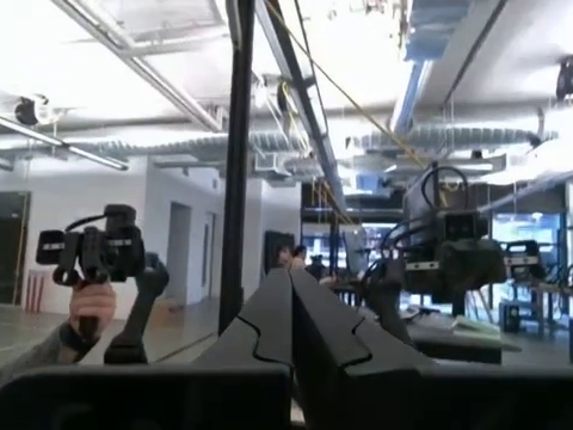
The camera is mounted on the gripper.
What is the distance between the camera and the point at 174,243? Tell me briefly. About 6.06 meters.
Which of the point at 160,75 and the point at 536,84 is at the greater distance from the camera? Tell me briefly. The point at 536,84 is deeper.
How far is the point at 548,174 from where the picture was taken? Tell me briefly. Its depth is about 5.67 meters.
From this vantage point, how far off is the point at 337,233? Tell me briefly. Estimated at 5.64 meters.
